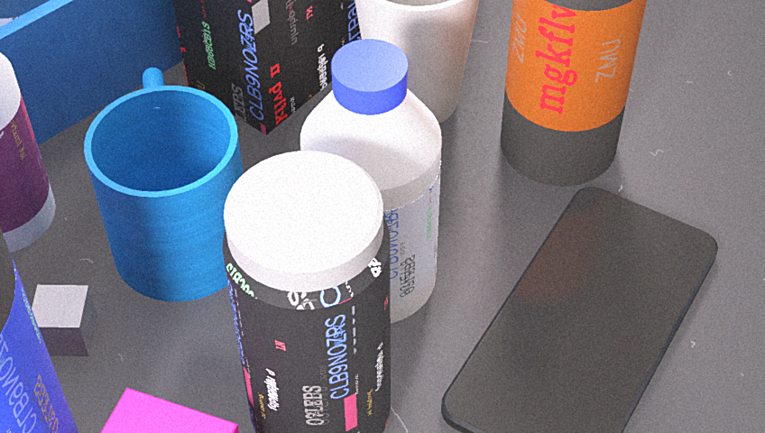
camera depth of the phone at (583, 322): 0.568 metres
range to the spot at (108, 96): 0.667 metres
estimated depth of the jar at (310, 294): 0.438 metres
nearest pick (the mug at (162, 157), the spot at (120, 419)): the spot at (120, 419)
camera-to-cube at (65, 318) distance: 0.554 metres
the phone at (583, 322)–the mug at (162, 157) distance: 0.213 metres
